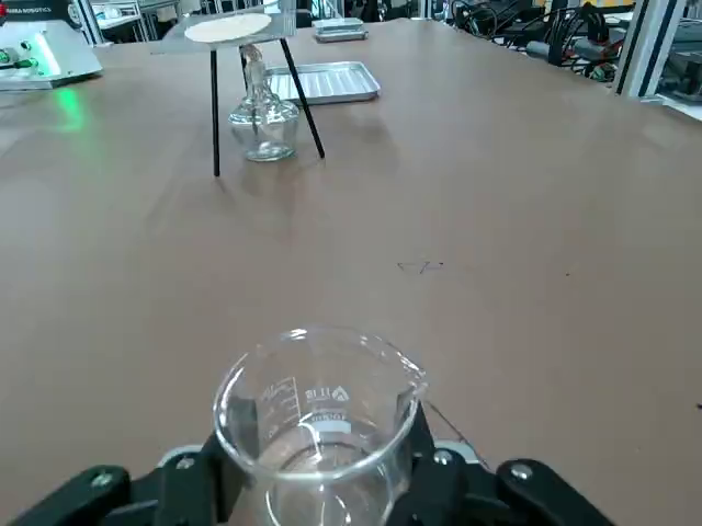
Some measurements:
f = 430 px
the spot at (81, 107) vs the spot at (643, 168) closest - the spot at (643, 168)
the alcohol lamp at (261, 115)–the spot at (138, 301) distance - 25 cm
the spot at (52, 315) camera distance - 27 cm
